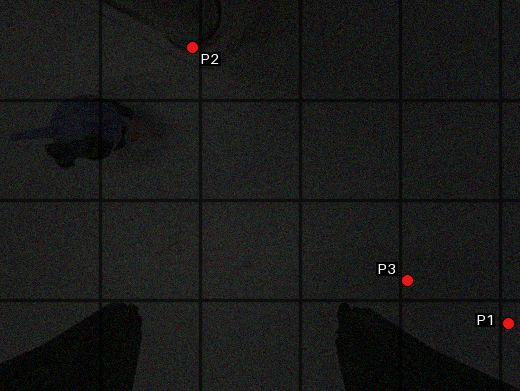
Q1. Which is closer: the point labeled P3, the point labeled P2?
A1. the point labeled P2

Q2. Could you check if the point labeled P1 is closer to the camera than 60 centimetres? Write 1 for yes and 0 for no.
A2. 1

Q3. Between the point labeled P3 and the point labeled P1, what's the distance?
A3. 6.0 centimetres

